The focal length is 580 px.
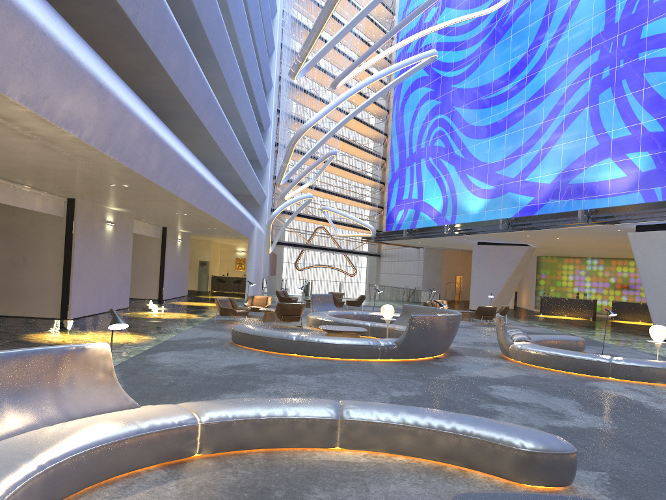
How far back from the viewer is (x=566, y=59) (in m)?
25.8

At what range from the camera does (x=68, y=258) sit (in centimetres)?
1626

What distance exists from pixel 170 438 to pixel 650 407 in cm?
726

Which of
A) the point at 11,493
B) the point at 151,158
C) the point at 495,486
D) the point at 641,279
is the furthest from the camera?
the point at 641,279

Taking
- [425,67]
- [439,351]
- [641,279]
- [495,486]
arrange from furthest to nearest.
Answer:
1. [425,67]
2. [641,279]
3. [439,351]
4. [495,486]

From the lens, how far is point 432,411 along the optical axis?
5.76 meters

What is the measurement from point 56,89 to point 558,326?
74.9 feet

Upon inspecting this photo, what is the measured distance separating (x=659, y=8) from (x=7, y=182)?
22.5 m

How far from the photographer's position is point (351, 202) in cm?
5771

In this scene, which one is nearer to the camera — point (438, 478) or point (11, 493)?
point (11, 493)

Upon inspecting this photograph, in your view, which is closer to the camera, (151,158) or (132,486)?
(132,486)

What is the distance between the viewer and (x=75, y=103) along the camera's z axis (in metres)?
7.65

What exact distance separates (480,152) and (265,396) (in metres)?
26.7

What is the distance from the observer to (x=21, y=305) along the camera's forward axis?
16241 mm

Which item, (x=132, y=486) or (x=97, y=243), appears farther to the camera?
(x=97, y=243)

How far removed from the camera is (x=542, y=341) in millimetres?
14764

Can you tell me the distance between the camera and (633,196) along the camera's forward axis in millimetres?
21914

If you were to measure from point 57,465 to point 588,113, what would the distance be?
82.9ft

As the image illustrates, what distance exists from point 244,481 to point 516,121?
27.7m

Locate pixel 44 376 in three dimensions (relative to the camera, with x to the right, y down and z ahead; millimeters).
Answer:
(-2397, 888, 4791)

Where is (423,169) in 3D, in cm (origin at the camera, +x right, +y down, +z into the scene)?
(593, -654, 3770)

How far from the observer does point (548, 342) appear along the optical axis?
14.9 meters

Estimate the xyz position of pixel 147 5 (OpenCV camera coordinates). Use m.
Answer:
(-3.36, -4.79, 10.46)
